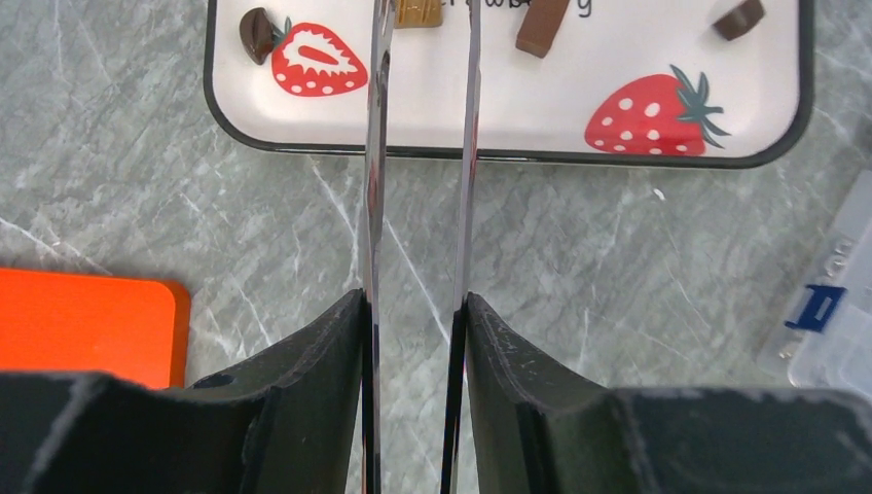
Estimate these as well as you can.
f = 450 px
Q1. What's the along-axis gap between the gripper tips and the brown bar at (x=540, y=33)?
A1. 18.0 cm

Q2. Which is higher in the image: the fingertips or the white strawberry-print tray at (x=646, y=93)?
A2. the white strawberry-print tray at (x=646, y=93)

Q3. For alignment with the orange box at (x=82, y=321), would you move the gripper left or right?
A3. left

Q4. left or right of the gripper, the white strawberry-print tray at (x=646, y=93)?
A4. right

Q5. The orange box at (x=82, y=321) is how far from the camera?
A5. 26.5 cm

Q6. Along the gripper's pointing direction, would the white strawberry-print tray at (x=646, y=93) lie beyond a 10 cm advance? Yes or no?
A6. yes

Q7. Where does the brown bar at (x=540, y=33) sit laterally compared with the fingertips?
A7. 6.6 cm to the right

